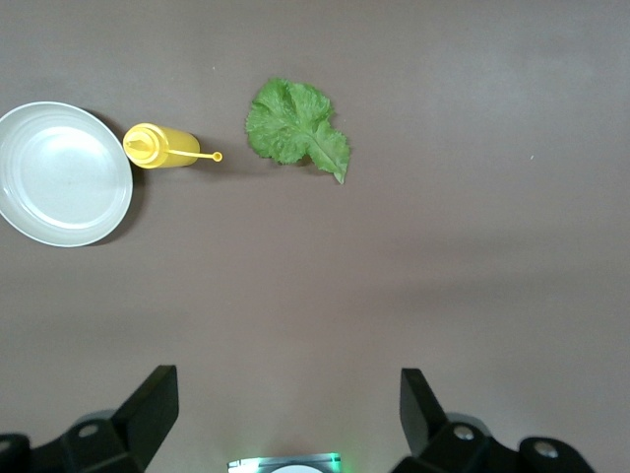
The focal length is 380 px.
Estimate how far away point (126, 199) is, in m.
0.536
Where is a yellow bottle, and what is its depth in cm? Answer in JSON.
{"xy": [152, 147], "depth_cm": 39.7}
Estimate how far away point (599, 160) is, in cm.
57.2
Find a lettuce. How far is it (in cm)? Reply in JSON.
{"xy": [287, 125], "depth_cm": 53.1}
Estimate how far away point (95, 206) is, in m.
0.548
